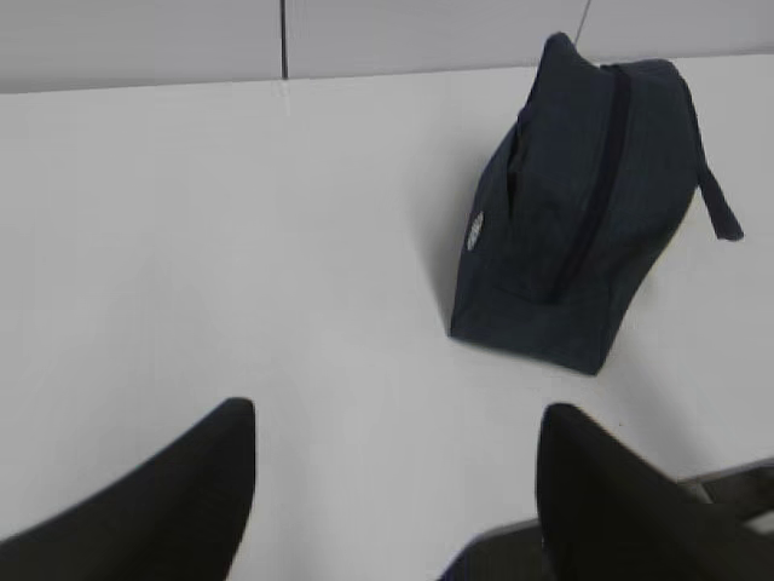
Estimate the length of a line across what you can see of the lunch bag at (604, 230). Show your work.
Physical size ≈ 22.8 cm
Opposite edges: (568, 369), (650, 60)
Size in pixels = √((650 − 568)² + (369 − 60)²) = 320 px
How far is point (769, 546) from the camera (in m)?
0.071
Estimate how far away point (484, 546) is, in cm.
36.1
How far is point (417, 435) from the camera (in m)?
0.407
